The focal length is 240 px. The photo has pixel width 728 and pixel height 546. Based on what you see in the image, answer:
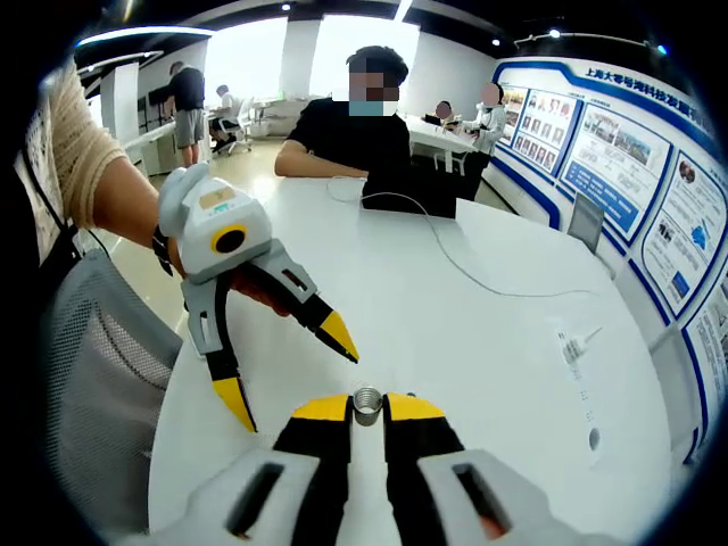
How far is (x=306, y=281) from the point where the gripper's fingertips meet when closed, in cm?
11.4

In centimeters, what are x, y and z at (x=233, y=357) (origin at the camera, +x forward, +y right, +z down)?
(15.7, -10.3, 5.9)

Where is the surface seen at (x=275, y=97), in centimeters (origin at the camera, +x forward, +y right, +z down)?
(305.7, -163.1, -323.9)

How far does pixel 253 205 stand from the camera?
14.0cm

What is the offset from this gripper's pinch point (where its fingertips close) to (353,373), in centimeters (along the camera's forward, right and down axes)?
(11.9, -2.1, 3.8)

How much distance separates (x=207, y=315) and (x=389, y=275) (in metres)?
0.26

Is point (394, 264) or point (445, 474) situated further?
point (394, 264)

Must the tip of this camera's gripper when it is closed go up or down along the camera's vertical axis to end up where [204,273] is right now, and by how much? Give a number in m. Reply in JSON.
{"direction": "up", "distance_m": 0.068}

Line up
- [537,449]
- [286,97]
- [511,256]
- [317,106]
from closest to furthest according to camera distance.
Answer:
[537,449]
[511,256]
[317,106]
[286,97]

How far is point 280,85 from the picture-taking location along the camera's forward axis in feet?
9.56

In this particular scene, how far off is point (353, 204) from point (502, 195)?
3.27 m

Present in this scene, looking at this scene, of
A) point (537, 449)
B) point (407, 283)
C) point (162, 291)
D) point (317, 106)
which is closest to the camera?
point (537, 449)

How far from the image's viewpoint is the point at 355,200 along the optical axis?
20.74 inches

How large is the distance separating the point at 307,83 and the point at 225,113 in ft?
4.80

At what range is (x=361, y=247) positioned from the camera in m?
0.40

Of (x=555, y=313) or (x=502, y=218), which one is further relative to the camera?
(x=502, y=218)

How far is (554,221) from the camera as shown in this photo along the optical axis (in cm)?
194.2

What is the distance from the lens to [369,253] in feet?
1.29

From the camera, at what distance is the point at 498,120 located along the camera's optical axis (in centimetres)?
160.1

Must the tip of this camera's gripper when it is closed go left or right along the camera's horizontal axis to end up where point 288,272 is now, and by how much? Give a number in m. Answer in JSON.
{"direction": "left", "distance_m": 0.074}

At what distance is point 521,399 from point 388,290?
9.63 inches

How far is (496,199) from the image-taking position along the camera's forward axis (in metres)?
3.01

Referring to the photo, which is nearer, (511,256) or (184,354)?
(184,354)

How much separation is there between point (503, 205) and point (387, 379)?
3459 millimetres

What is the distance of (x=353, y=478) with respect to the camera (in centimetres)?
16.5

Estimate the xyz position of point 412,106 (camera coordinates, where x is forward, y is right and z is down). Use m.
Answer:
(3.253, 0.745, -2.991)

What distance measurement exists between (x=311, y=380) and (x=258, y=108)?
473.7 cm
